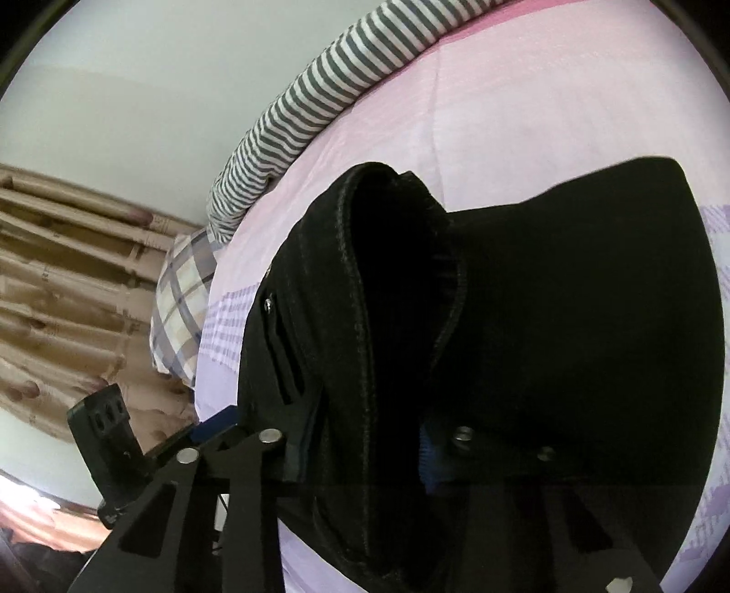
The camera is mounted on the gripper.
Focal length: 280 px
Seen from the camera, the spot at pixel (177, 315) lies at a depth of 28 inches.
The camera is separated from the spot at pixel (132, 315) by 34 inches.
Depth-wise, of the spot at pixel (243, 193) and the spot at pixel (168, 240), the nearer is the spot at pixel (243, 193).
